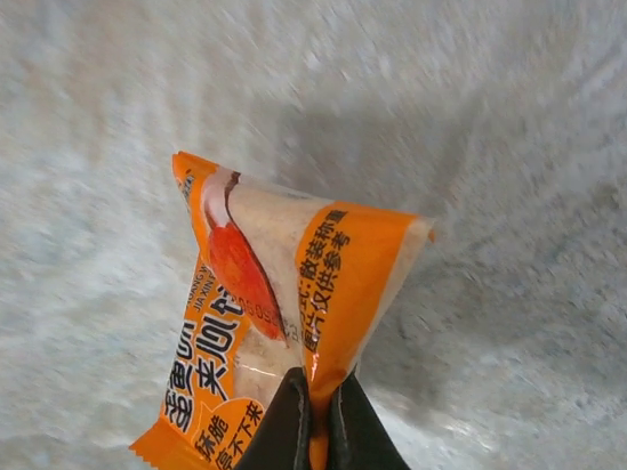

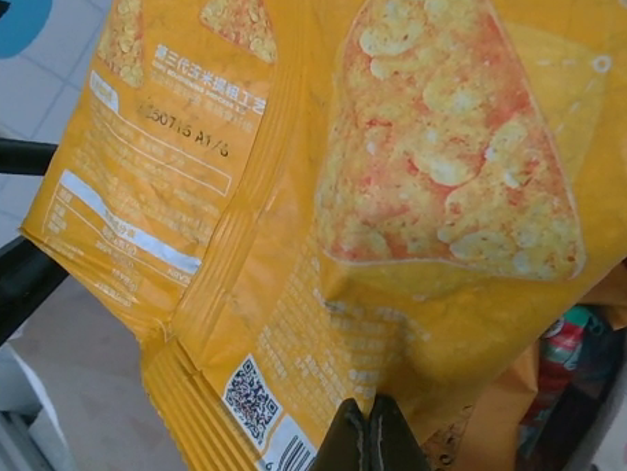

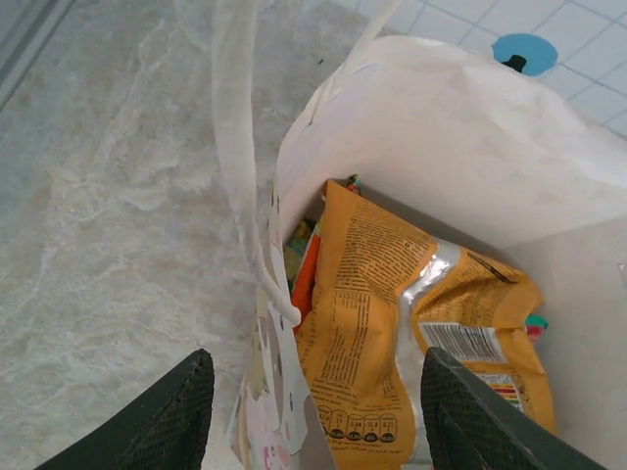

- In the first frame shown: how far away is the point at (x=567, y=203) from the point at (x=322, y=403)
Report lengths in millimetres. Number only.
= 83
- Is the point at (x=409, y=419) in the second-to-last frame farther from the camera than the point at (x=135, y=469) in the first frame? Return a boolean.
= false
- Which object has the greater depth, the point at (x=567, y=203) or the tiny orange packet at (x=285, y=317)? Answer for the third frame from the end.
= point at (x=567, y=203)
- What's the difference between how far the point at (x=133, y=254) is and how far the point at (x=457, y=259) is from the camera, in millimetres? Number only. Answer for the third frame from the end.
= 48
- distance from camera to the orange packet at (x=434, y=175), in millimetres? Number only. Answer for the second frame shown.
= 81
